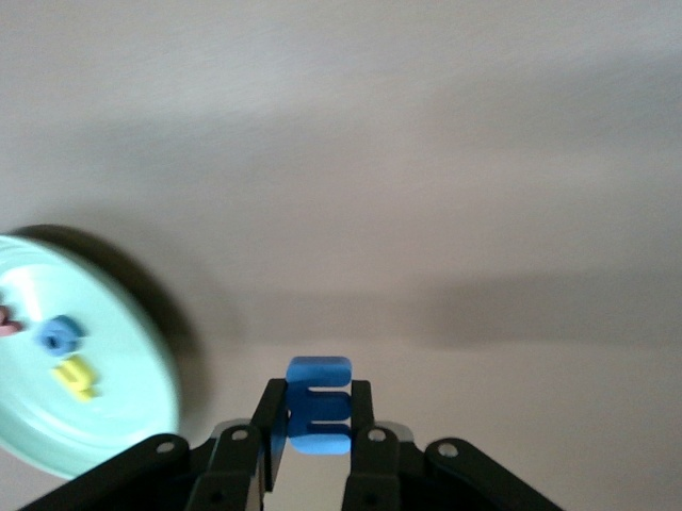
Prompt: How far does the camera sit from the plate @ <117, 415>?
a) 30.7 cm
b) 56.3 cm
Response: a

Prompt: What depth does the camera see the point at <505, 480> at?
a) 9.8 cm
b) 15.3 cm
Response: a

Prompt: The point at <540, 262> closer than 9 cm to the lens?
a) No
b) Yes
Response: a

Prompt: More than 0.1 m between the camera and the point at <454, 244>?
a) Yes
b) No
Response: a

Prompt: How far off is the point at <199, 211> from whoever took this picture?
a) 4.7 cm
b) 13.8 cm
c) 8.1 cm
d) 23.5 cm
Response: d

